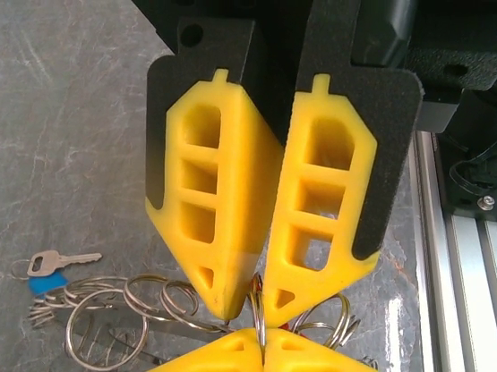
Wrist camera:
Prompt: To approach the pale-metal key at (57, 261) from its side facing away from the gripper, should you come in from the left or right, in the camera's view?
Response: left

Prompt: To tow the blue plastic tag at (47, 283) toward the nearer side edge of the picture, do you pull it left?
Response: yes

